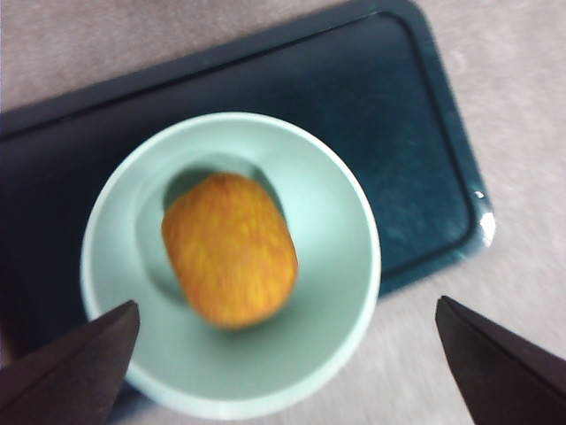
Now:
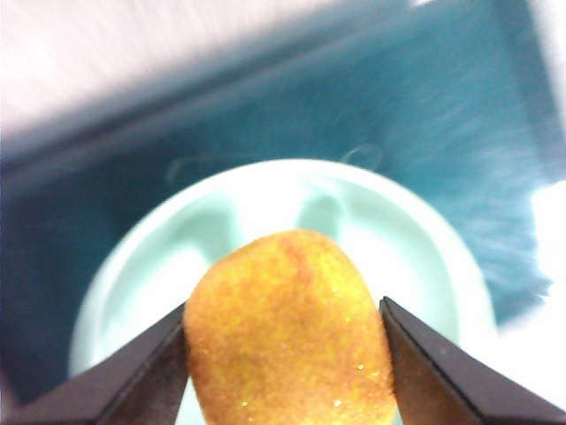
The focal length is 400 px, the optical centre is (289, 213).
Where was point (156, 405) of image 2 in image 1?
on the gripper
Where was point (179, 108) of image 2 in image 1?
[166, 99]
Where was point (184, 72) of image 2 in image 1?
[171, 73]
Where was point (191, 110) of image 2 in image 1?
[175, 101]
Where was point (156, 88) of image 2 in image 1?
[149, 83]
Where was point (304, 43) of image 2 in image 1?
[261, 57]
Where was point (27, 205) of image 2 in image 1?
[45, 167]
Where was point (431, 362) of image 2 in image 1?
on the gripper
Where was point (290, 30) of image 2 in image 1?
[251, 47]
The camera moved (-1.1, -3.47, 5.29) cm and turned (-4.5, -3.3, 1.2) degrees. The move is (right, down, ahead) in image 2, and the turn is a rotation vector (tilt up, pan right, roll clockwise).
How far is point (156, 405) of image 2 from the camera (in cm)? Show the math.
Same point in image 1: it moves with the camera, so can't triangulate
Depth: about 9.4 cm
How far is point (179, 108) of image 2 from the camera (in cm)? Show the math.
Same point in image 1: (166, 99)
Lens distortion: small
With the camera's turn undone = (166, 99) rotated by (4.5, 3.3, -1.2) degrees = (185, 69)
Disparity in y = 69 - 108 = -39 px
Pixels from centre = 69 - 213 = -144 px
Depth = (focal length * move down - pixels from centre * move ahead) / disparity = (400 * (-3.47) - (-144) * 5.29) / (-39) = (-1388 - (-761.76)) / (-39) = -626.24 / (-39) = 16.1 cm
